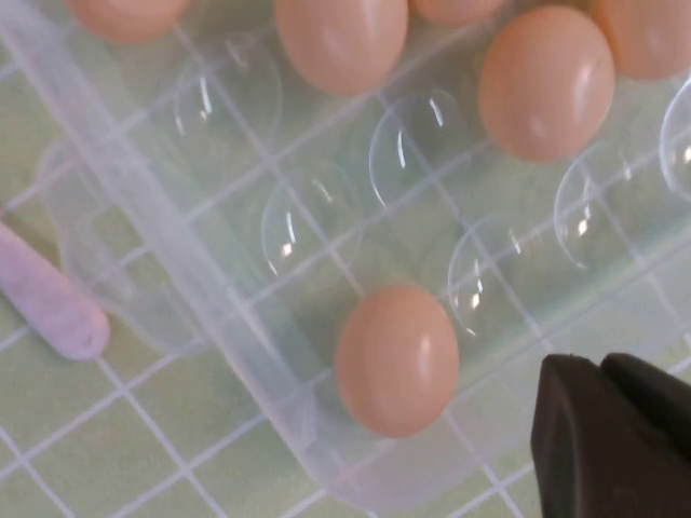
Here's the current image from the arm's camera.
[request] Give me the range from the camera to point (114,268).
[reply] 25.2 centimetres
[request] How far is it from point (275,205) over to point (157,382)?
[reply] 8.3 centimetres
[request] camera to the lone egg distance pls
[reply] 21.5 centimetres
